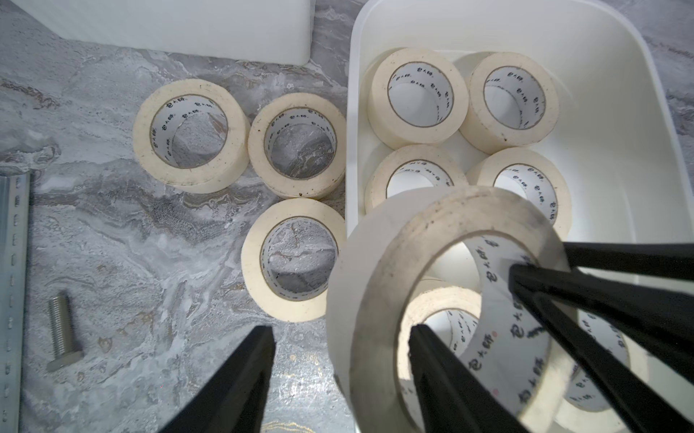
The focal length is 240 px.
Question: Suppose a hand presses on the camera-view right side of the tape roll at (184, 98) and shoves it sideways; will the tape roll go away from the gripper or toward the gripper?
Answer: away from the gripper

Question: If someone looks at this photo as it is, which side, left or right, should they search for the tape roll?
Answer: left

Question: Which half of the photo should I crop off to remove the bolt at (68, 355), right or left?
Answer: left

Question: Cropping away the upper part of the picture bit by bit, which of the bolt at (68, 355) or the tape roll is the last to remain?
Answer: the bolt

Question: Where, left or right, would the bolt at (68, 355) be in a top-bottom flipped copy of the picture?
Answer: left

